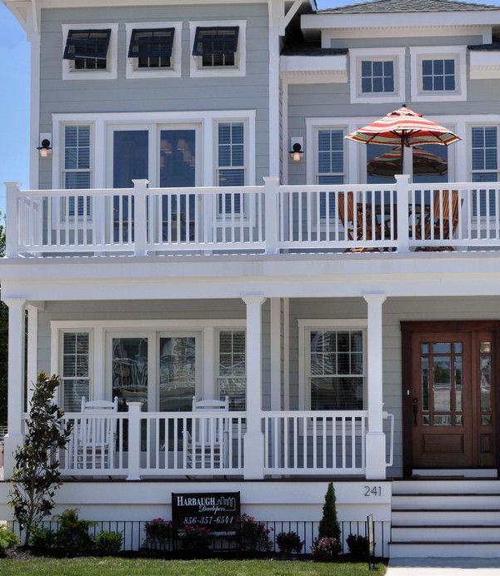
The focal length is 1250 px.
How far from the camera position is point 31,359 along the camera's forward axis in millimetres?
19127

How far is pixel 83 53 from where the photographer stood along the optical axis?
20022 millimetres

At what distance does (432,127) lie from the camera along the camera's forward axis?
18.0m

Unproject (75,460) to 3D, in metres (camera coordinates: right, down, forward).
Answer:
(-2.46, 2.43, 17.75)

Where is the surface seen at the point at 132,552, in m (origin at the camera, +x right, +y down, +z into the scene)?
(-1.58, 3.54, 16.89)

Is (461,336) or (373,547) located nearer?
(373,547)

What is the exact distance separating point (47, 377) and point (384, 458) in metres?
4.82

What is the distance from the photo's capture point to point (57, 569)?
1477 cm

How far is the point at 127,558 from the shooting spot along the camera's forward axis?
16324 millimetres

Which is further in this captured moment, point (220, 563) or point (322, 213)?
point (322, 213)

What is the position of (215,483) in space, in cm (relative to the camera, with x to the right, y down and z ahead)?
(-47, 267, 1717)

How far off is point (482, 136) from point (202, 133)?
15.1 ft

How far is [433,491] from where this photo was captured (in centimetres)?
1766

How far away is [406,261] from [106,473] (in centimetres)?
515

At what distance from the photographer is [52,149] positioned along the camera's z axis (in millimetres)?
20090

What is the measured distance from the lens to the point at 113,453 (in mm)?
17765

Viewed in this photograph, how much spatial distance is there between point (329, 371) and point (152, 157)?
14.6ft

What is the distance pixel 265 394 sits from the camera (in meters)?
19.4

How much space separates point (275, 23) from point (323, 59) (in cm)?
100

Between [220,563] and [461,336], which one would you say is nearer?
[220,563]

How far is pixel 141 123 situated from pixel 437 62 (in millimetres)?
5047
